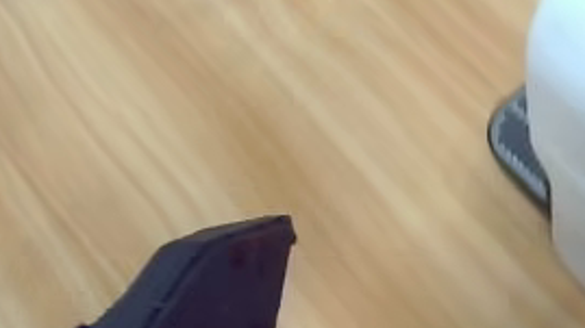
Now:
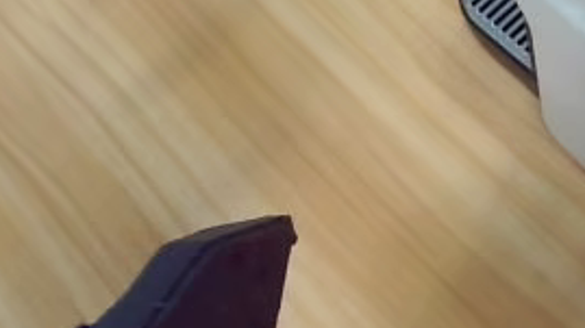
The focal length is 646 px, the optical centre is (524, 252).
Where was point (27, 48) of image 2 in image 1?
[97, 138]
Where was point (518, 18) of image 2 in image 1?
[536, 155]
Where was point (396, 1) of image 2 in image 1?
[431, 128]
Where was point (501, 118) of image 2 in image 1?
[515, 238]
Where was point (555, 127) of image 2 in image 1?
[562, 253]
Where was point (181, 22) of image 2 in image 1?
[240, 129]
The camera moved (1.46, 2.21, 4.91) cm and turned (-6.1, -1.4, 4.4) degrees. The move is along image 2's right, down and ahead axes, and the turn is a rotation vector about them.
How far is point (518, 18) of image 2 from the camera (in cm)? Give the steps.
Same point in image 1: (536, 155)
Lens distortion: small
Corrected for the turn = (536, 155) rotated by (6.1, 1.4, -4.4) degrees = (542, 82)
Disparity in y = 82 - 18 = 64 px
Pixels from centre = 82 - 252 = -170 px
Depth = (focal length · move down - pixels from centre · move ahead) / disparity = (646 · 2.21 - (-170) · 4.91) / 64 = (1427.66 - (-834.7)) / 64 = 2262.36 / 64 = 35.3 cm
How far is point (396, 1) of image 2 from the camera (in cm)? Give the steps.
Same point in image 1: (431, 128)
Lens distortion: small
Corrected for the turn = (431, 128) rotated by (6.1, 1.4, -4.4) degrees = (433, 63)
Disparity in y = 63 - 1 = 62 px
Pixels from centre = 63 - 252 = -189 px
Depth = (focal length · move down - pixels from centre · move ahead) / disparity = (646 · 2.21 - (-189) · 4.91) / 62 = (1427.66 - (-927.99)) / 62 = 2355.65 / 62 = 38.0 cm
